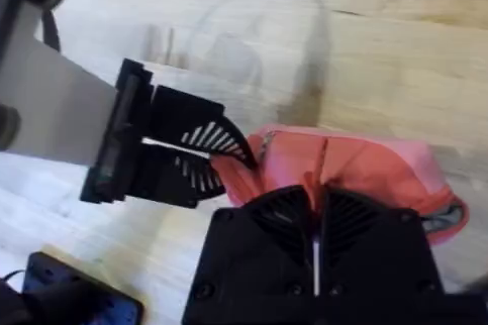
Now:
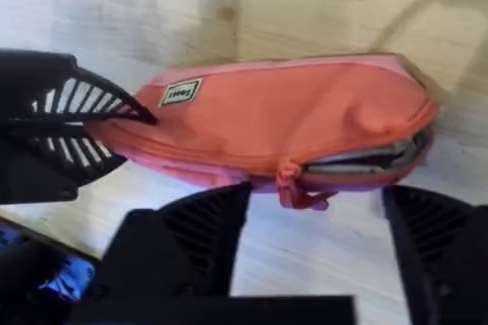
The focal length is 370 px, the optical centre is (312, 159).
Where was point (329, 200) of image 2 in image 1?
hidden
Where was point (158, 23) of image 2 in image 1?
[258, 96]
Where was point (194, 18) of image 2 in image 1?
[289, 94]
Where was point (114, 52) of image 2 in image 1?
hidden
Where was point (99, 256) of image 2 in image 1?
[142, 300]
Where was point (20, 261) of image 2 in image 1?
[69, 297]
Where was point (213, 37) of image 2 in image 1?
[301, 108]
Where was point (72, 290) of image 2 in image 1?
out of view
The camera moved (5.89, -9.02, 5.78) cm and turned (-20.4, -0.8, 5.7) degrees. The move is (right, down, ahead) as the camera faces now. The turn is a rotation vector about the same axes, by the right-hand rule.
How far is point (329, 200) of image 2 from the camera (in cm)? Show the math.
In image 1: hidden, so can't triangulate
Depth ≈ 30.3 cm
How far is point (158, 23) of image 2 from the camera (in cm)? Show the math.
In image 1: (258, 96)
Lens distortion: small
Without the rotation = (258, 96) rotated by (20.4, 0.8, -5.7) degrees = (242, -48)
Disparity in x = 242 - 158 = 84 px
Pixels from centre = 242 - 312 = -70 px
Depth = (focal length · move right - pixels from centre · move ahead) / disparity = (370 · 5.89 - (-70) · 5.78) / 84 = (2179.3 - (-404.6)) / 84 = 2583.9 / 84 = 30.8 cm
